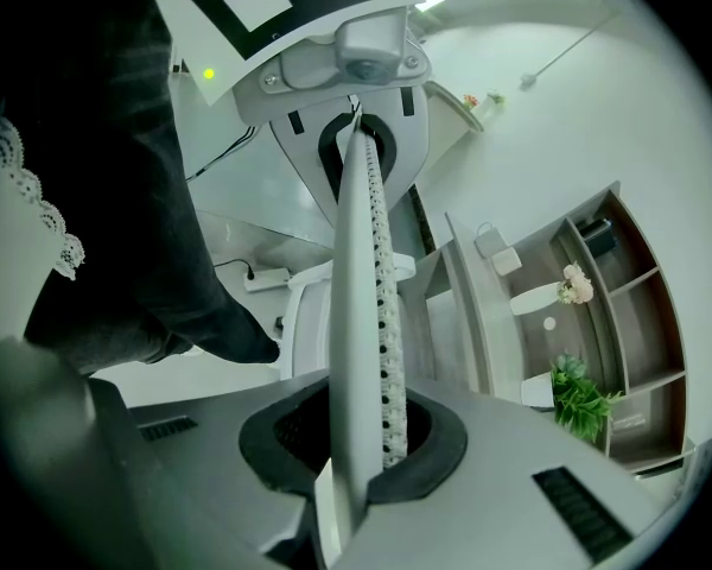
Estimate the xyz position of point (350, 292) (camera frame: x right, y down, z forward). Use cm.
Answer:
(-0.2, 0.3, 7.3)

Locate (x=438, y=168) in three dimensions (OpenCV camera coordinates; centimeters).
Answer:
(63.0, -89.7, 114.8)

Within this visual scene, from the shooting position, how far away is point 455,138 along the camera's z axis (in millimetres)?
759

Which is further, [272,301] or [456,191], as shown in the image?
[456,191]

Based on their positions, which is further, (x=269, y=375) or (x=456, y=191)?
(x=456, y=191)

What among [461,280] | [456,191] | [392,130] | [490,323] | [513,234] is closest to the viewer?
[392,130]

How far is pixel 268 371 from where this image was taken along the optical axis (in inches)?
27.30

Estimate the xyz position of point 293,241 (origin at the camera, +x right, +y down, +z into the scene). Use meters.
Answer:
(-0.252, -0.174, 0.690)

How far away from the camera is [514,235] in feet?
2.13

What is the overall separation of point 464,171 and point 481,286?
0.98 m

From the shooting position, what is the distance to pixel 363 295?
7.3cm

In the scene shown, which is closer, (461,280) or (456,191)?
(461,280)

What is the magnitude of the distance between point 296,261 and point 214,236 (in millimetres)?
384

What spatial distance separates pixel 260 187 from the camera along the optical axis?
0.70 metres

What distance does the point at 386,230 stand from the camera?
8.7 cm

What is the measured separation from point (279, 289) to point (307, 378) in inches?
32.75

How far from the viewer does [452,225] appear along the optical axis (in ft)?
1.61

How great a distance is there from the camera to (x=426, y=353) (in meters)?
0.77

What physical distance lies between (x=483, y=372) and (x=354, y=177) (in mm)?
488

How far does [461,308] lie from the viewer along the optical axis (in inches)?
17.92

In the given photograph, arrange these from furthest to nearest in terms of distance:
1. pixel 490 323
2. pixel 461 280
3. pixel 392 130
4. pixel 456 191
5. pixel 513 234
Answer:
1. pixel 456 191
2. pixel 513 234
3. pixel 461 280
4. pixel 490 323
5. pixel 392 130

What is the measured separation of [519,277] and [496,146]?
32.24 inches

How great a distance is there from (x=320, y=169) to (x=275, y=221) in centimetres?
66.8
